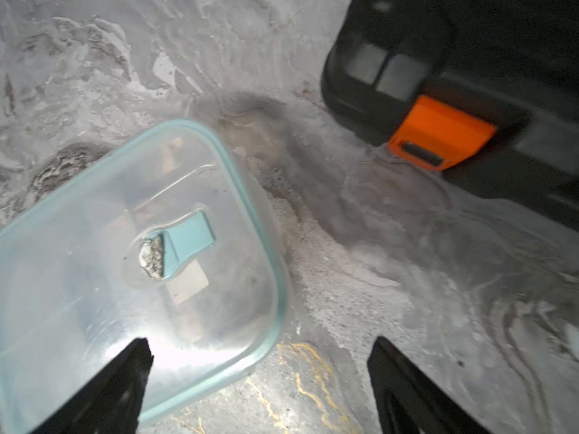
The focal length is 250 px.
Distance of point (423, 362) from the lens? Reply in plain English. The camera is separated from point (423, 362) by 18.3cm.
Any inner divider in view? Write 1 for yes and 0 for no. 0
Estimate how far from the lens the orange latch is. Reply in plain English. The orange latch is at a depth of 13.9cm.
